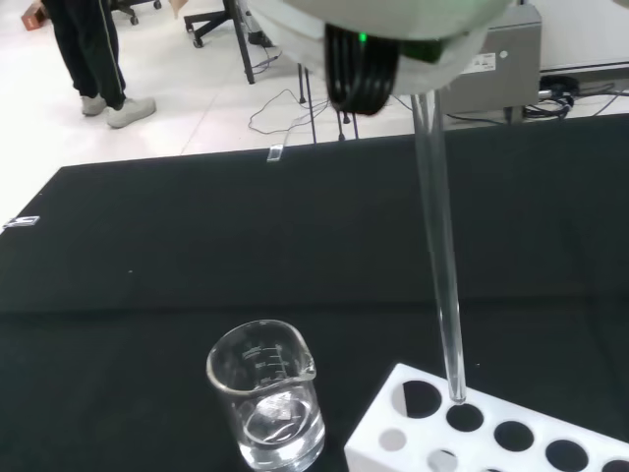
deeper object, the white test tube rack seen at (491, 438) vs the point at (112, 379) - The point at (112, 379)
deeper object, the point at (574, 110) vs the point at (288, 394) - The point at (574, 110)
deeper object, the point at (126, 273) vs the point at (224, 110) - The point at (224, 110)
